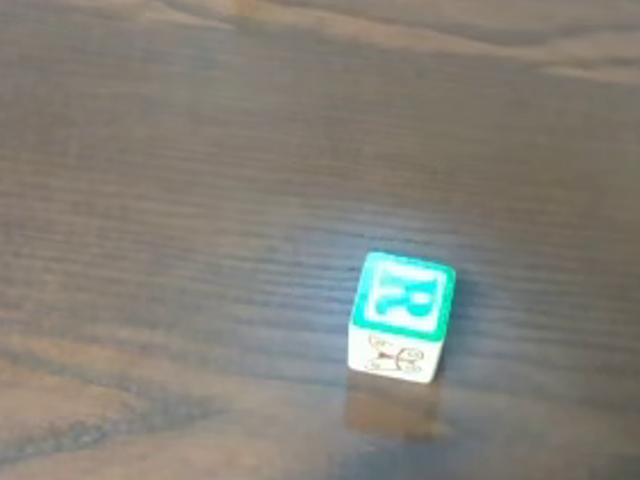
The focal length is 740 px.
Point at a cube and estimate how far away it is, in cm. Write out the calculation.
Location: (404, 292)
Edge pixels: (388, 377), (411, 258)
Size in pixels = sqrt((411 - 388)^2 + (377 - 258)^2) = 121 px
Actual size ≈ 4.1 cm
Depth = focal length * actual size / size in pixels = 740 * 4.1 / 121 = 25.1 cm
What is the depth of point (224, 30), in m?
0.33
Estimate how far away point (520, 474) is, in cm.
24.7
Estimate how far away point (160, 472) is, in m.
0.23
